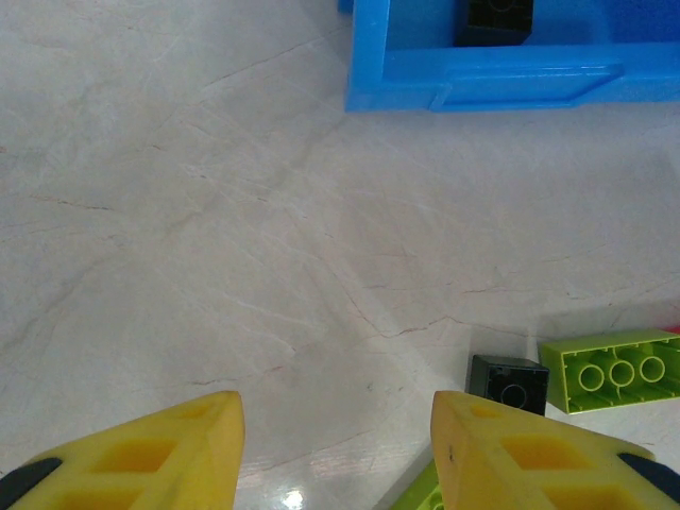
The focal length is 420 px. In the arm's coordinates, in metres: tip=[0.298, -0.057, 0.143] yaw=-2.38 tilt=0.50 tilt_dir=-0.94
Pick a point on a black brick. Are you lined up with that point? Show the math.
Black brick: pixel (508, 383)
Going straight down, the gripper lands at: (318, 333)
Error right in the image ~ 0.091 m
Error up in the image ~ -0.023 m
Image right, in the arm's axes = (cos(yaw), sin(yaw)) = (cos(-2.38), sin(-2.38)) = (-0.724, -0.690)
Image up, in the arm's axes = (-sin(yaw), cos(yaw)) = (0.690, -0.724)
Move = error right * image right + error up * image up = 0.091 * (-0.724, -0.690) + (-0.023) * (0.690, -0.724) = (-0.082, -0.046) m
Target = tip + move = (0.298, -0.057) + (-0.082, -0.046) = (0.216, -0.103) m
Length of the move = sqrt((-0.082)**2 + (-0.046)**2) = 0.094 m
Lined up (within 0.02 m)? 0.094 >= 0.02, so no
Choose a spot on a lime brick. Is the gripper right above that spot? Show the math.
Lime brick: pixel (611, 369)
Going straight down, the gripper lands at: (318, 333)
Error right in the image ~ 0.145 m
Error up in the image ~ -0.018 m
Image right, in the arm's axes = (cos(yaw), sin(yaw)) = (cos(-2.38), sin(-2.38)) = (-0.724, -0.690)
Image up, in the arm's axes = (-sin(yaw), cos(yaw)) = (0.690, -0.724)
Move = error right * image right + error up * image up = 0.145 * (-0.724, -0.690) + (-0.018) * (0.690, -0.724) = (-0.117, -0.087) m
Target = tip + move = (0.298, -0.057) + (-0.117, -0.087) = (0.181, -0.144) m
Length of the move = sqrt((-0.117)**2 + (-0.087)**2) = 0.146 m
Lined up (within 0.02 m)? 0.146 >= 0.02, so no
